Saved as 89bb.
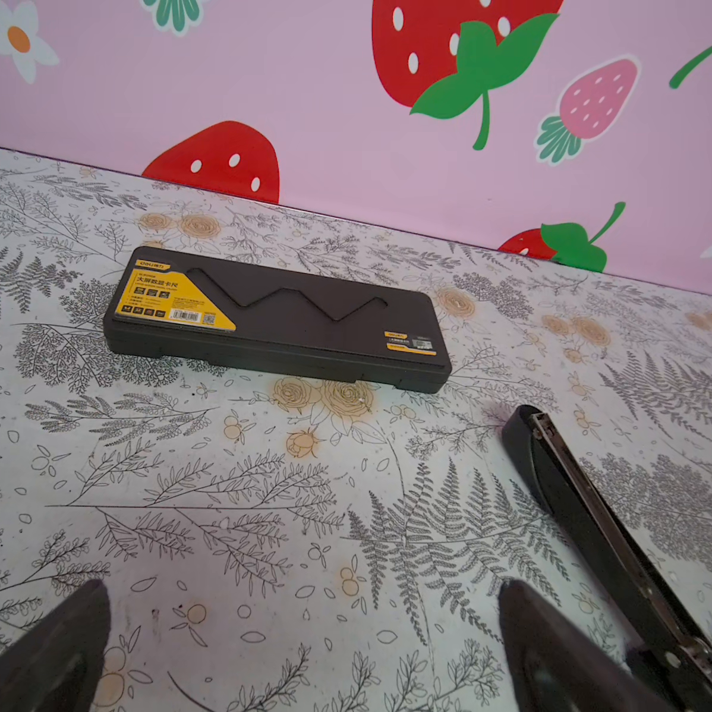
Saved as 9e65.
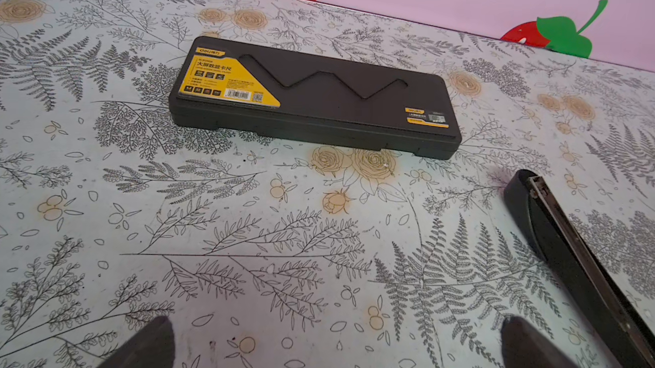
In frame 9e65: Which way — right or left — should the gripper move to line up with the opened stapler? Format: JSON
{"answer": "right"}
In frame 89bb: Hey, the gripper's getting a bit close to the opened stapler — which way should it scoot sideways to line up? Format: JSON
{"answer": "right"}
